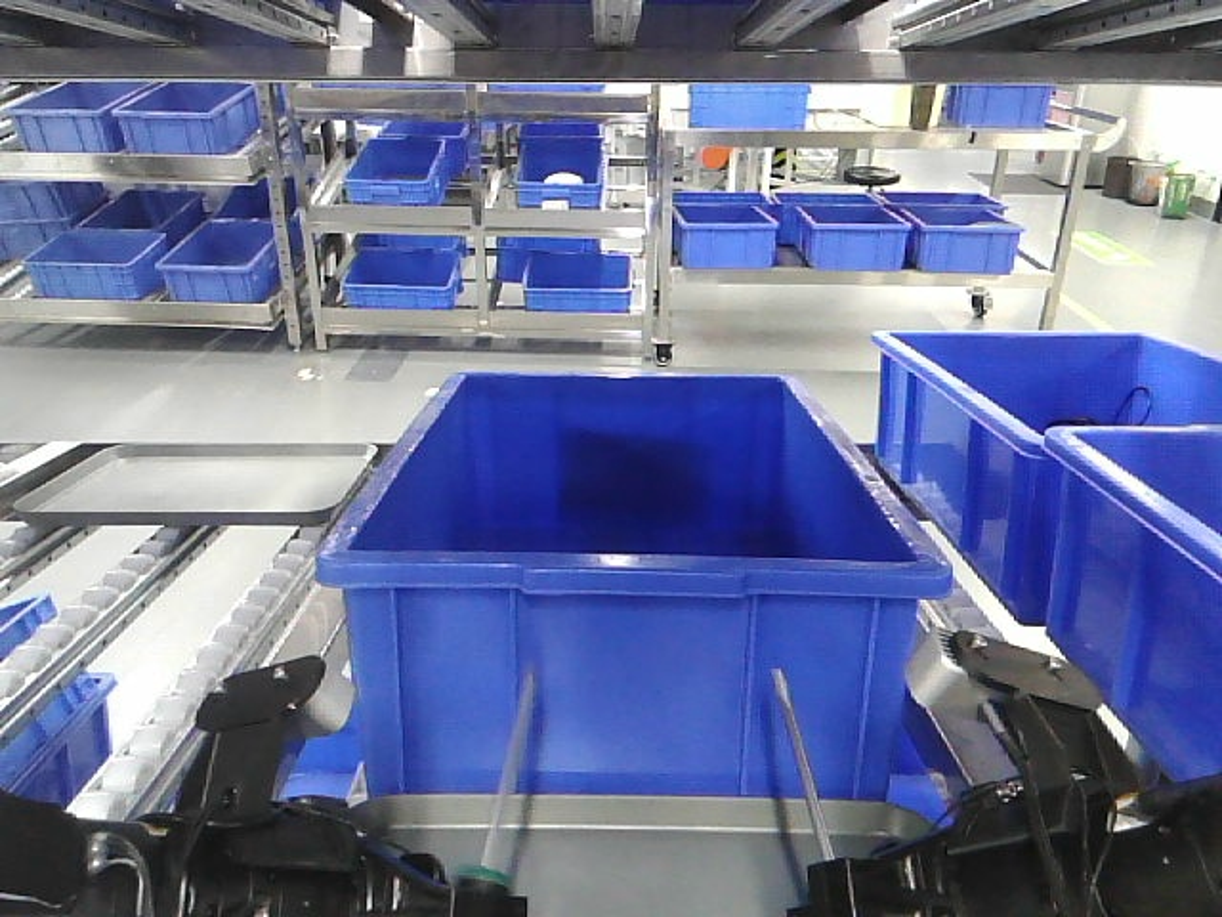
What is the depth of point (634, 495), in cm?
98.7
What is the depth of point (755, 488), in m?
0.978
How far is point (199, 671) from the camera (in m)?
0.743
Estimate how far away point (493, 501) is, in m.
0.989
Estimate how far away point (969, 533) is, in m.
0.922
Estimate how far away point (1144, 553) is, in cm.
61.3
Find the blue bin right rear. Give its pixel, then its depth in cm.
(969, 449), 90.4 cm
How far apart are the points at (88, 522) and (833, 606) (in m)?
0.827
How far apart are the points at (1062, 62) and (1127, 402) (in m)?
0.429
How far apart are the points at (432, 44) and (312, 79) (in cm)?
13.4
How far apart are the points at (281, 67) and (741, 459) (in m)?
0.647
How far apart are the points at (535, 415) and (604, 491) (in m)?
0.108
